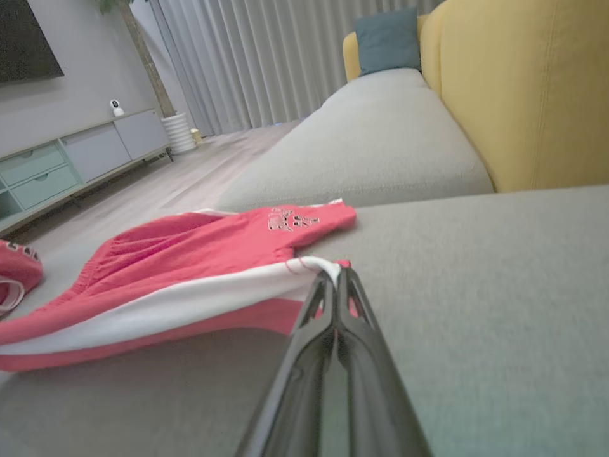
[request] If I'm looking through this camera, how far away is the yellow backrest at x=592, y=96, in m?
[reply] 0.36 m
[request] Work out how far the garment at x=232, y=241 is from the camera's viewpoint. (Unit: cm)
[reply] 34 cm
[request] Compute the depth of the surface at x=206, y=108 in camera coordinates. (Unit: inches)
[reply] 159 in
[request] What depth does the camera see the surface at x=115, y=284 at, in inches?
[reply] 12 in
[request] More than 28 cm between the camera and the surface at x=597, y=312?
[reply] no
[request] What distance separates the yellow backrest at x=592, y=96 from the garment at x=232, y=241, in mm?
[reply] 470 mm
